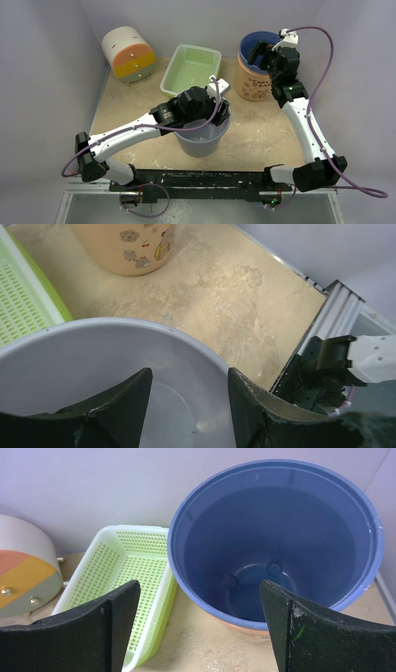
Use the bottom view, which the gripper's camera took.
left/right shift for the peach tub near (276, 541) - 16.2 cm right
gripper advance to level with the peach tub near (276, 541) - 22.7 cm
